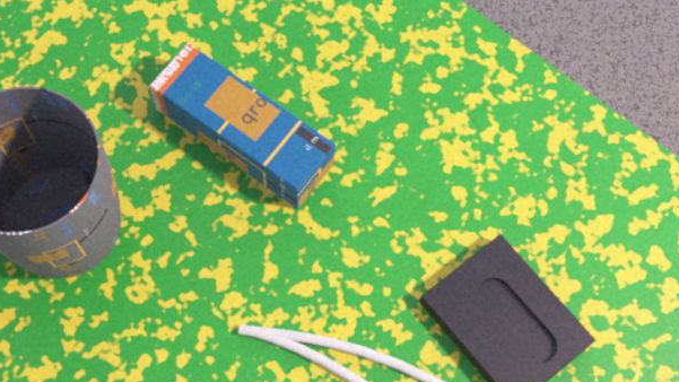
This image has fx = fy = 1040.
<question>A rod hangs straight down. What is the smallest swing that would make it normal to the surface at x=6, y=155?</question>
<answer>86°.</answer>
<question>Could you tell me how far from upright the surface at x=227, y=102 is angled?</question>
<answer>90°.</answer>
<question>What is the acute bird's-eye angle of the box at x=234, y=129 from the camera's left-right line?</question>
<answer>36°.</answer>
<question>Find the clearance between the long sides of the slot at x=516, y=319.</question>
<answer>2.1 cm.</answer>
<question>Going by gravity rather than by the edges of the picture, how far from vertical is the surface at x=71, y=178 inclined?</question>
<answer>90°.</answer>
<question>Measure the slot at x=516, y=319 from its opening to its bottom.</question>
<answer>0.4 cm.</answer>
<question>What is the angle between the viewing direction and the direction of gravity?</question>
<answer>21°.</answer>
